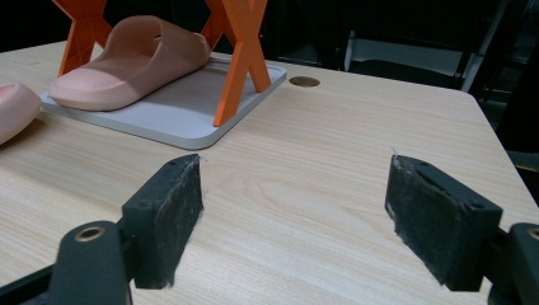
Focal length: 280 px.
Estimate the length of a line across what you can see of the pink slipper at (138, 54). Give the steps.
Real size ≈ 19.5 cm
Edges: (54, 99), (186, 30)
Size in the image = √((186 - 54)² + (99 - 30)²) = 149 px
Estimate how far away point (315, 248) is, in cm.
17.9
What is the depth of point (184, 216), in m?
0.082
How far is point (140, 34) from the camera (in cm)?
38.9
